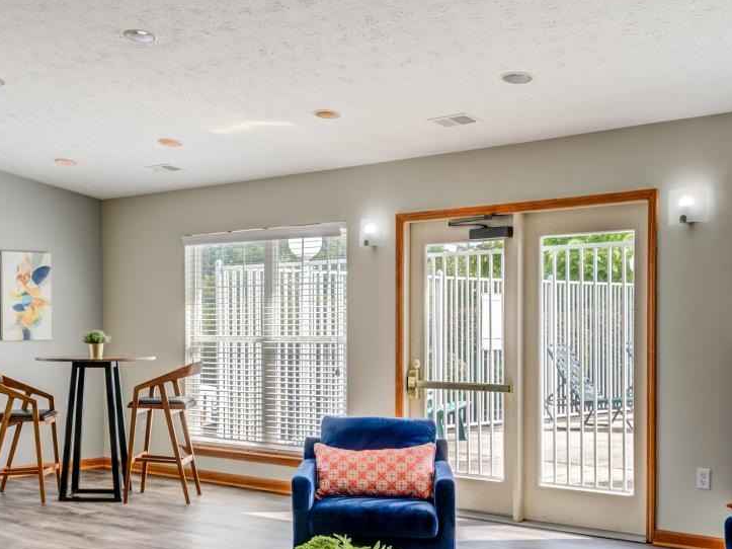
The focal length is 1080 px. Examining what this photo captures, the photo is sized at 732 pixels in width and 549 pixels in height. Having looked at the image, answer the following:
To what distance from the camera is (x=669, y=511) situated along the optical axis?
657cm

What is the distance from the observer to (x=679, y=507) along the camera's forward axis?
6.53m

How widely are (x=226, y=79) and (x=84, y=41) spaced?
868 millimetres

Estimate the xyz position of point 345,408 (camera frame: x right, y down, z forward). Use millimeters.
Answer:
(-159, 994, 8068)

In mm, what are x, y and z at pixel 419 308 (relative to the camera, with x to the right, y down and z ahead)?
(349, 240, 7654)

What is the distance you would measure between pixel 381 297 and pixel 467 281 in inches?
27.3

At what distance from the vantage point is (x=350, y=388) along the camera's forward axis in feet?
26.3

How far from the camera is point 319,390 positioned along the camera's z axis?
8278 millimetres

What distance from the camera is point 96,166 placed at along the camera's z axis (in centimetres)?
846

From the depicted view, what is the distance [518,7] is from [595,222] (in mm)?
2301

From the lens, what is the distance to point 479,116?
21.7 ft

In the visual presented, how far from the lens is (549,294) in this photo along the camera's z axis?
23.4 feet

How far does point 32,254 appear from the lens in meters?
9.01

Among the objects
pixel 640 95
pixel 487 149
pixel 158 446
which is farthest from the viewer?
pixel 158 446

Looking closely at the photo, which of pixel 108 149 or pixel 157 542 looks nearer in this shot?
pixel 157 542

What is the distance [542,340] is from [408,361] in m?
0.98

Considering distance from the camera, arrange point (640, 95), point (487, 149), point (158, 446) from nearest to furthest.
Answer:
point (640, 95)
point (487, 149)
point (158, 446)

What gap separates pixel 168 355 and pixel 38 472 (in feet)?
5.48

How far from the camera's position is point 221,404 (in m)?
8.85

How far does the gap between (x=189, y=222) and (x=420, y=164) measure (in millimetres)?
2297

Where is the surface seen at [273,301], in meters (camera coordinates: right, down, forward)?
(-0.73, 0.21, 8.56)

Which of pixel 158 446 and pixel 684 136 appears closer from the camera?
pixel 684 136
